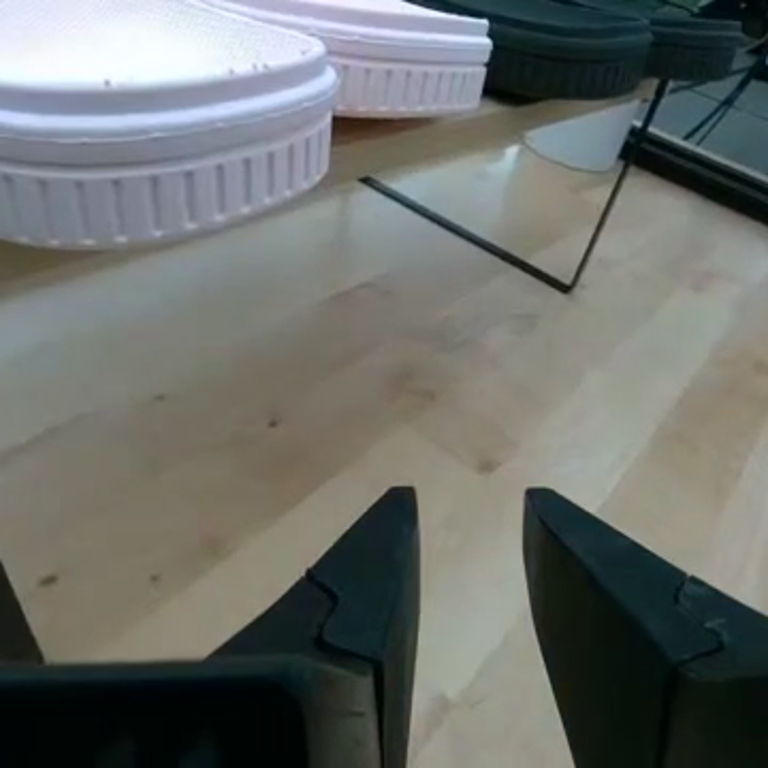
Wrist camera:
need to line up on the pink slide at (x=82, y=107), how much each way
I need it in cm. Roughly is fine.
In its own frame, the gripper should go toward the pink slide at (x=82, y=107) by 6cm to the left and 6cm up.
